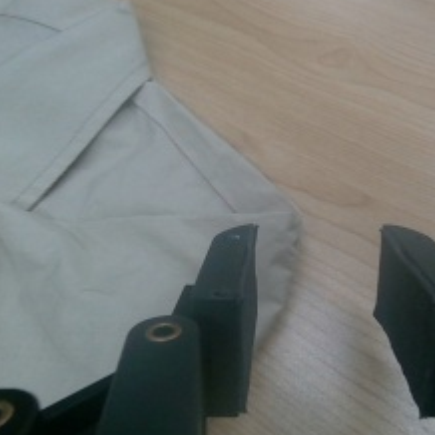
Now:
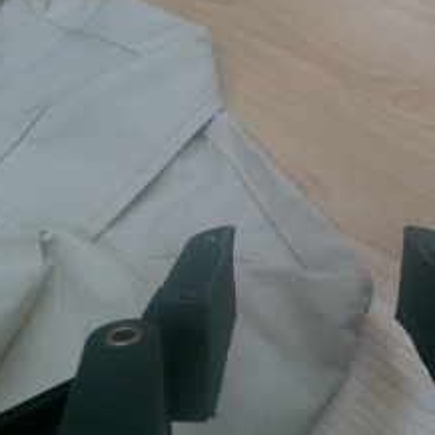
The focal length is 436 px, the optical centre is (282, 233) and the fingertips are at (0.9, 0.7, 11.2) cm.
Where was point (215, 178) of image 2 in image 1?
[147, 142]
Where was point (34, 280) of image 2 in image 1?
out of view
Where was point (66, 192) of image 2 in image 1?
out of view
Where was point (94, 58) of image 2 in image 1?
[15, 37]
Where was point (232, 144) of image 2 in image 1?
[162, 110]
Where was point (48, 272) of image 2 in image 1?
out of view
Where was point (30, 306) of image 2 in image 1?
out of view
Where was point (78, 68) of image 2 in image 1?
[1, 49]
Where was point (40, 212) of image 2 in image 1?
out of view
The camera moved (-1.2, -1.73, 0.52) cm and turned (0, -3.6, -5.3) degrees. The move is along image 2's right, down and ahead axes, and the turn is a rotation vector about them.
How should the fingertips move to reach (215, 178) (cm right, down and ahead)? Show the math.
Match in image 1: (147, 142)
Lens distortion: small
Without the rotation = (147, 142) rotated by (0, 3.6, 5.3) degrees = (185, 133)
Parallax in y = 133 − 178 = -45 px
Pixels from centre = 133 − 233 = -100 px
Depth = (focal length × move down − pixels from centre × move ahead) ÷ parallax = (436 × (-1.73) − (-100) × 0.52) ÷ (-45) = (-754.28 − (-52)) ÷ (-45) = -702.28 ÷ (-45) = 15.6 cm
Right of the camera = (x − centre x) × depth ÷ focal length = (215 − 282) × 15.6 ÷ 436 = -2.4 cm
Down from the camera = (y − centre y) × depth ÷ focal length = (178 − 233) × 15.6 ÷ 436 = -2.0 cm
From the fingertips = (right, down, depth) − fingertips = (-2.4, -2.0, 15.6) − (0.9, 0.7, 11.2) = (-3.3, -2.7, 4.4) cm
Would closing now pinch that exact spot? no
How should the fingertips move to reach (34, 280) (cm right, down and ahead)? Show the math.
Match in image 1: out of view, so can't triangulate
Depth ≈ 12.9 cm
Right of the camera = (x − centre x) × depth ÷ focal length = (34 − 282) × 12.9 ÷ 436 = -7.3 cm
Down from the camera = (y − centre y) × depth ÷ focal length = (280 − 233) × 12.9 ÷ 436 = 1.4 cm
From the fingertips = (right, down, depth) − fingertips = (-7.3, 1.4, 12.9) − (0.9, 0.7, 11.2) = (-8.2, 0.7, 1.7) cm
Would closing now pinch that exact spot? no
